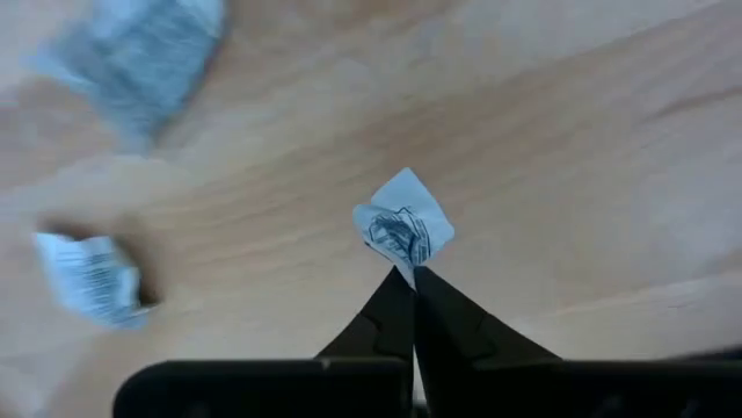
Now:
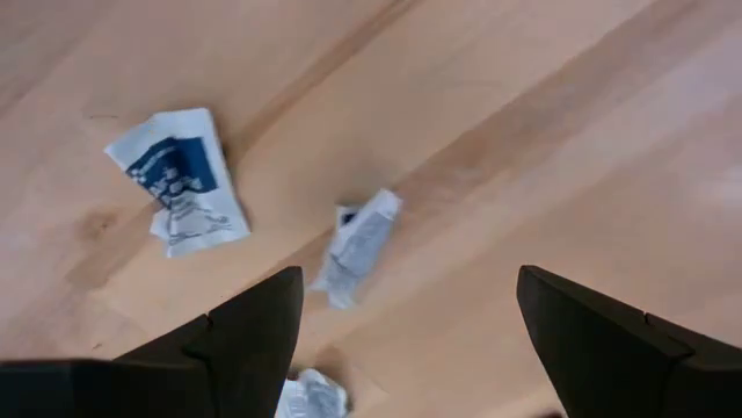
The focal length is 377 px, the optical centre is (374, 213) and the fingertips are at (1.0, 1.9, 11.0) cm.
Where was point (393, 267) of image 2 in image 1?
[212, 114]
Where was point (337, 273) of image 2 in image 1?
[106, 78]
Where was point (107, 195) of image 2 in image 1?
out of view
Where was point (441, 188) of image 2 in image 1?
[291, 17]
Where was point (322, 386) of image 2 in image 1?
[105, 256]
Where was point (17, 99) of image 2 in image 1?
out of view
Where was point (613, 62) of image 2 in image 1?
out of view
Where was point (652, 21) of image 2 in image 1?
out of view
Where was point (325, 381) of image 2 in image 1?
[111, 252]
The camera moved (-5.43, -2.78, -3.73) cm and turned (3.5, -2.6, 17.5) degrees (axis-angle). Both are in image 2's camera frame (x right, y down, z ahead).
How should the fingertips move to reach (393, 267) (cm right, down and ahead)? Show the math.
Same point in image 1: (212, 114)
Lens distortion: small
With the camera's turn undone = (212, 114) rotated by (-3.5, 2.6, -17.5) degrees = (215, 188)
Shift in x = 215 − 393 = -178 px
Pixels from centre = 215 − 374 = -159 px
Depth = (focal length × move right − pixels from centre × move ahead) / shift = (377 × (-5.43) − (-159) × (-3.73)) / (-178) = (-2047.11 − 593.07) / (-178) = -2640.18 / (-178) = 14.8 cm
Right of the camera = (x − centre x) × depth / focal length = (393 − 374) × 14.8 / 377 = 0.7 cm
Down from the camera = (y − centre y) × depth / focal length = (267 − 213) × 14.8 / 377 = 2.1 cm
From the fingertips = (right, down, depth) − fingertips = (0.7, 2.1, 14.8) − (1.0, 1.9, 11.0) = (-0.3, 0.2, 3.8) cm
Between the fingers? no
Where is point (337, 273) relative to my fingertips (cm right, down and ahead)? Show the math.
Same point in image 1: (106, 78)
Lens distortion: small
With the camera's turn undone = (106, 78) rotated by (-3.5, 2.6, -17.5) degrees = (111, 187)
Shift in x = 111 − 337 = -226 px
Pixels from centre = 111 − 374 = -263 px
Depth = (focal length × move right − pixels from centre × move ahead) / shift = (377 × (-5.43) − (-263) × (-3.73)) / (-226) = (-2047.11 − 980.99) / (-226) = -3028.1 / (-226) = 13.4 cm
Right of the camera = (x − centre x) × depth / focal length = (337 − 374) × 13.4 / 377 = -1.3 cm
Down from the camera = (y − centre y) × depth / focal length = (273 − 213) × 13.4 / 377 = 2.1 cm
From the fingertips = (right, down, depth) − fingertips = (-1.3, 2.1, 13.4) − (1.0, 1.9, 11.0) = (-2.3, 0.2, 2.4) cm
Between the fingers? no
